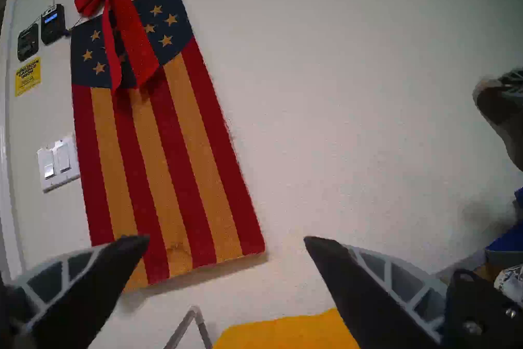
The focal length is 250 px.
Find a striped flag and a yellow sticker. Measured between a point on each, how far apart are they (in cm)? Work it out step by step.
Striped flag: at (158, 164), depth ≈ 52.8 cm
Yellow sticker: at (27, 76), depth ≈ 64.5 cm
Offset in the image plane ≈ 50.9 cm
Depth offset = 64.5 - 52.8 = 11.7 cm
Straight-line distance = √(offset in the image plane² + depth offset²) = √(50.9² + 11.7²) = 52.2 cm
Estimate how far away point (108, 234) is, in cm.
49.7
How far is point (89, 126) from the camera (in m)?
0.563
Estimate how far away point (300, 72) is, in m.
0.534
